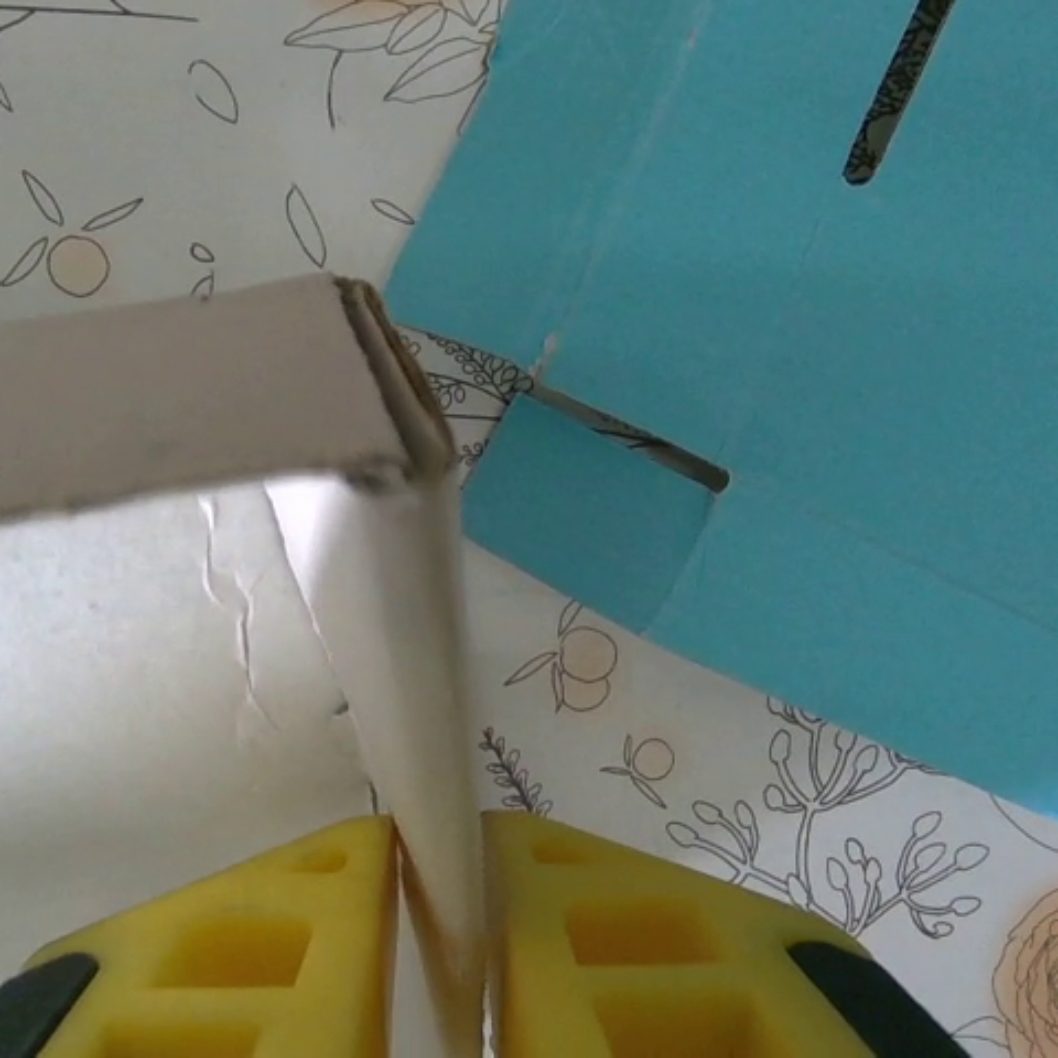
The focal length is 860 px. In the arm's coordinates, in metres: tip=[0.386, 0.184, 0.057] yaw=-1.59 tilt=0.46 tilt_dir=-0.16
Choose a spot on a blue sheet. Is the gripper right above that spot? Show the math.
Blue sheet: pixel (823, 331)
Where the gripper would land: (442, 856)
Offset right in the picture: about 0.057 m
Offset up in the picture: about 0.063 m
Picture right, in the arm's axes = (cos(yaw), sin(yaw)) = (cos(-1.59), sin(-1.59)) = (-0.019, -1.000)
Picture up, in the arm's axes = (-sin(yaw), cos(yaw)) = (1.000, -0.019)
Move = offset right * picture right + offset up * picture up = 0.057 * (-0.019, -1.000) + 0.063 * (1.000, -0.019) = (0.062, -0.058) m
Goal = tip + move = (0.386, 0.184) + (0.062, -0.058) = (0.448, 0.126) m
Length of the move = sqrt(0.062^2 + (-0.058)^2) = 0.085 m
Lined up (within 0.02 m)? 0.085 >= 0.02, so no
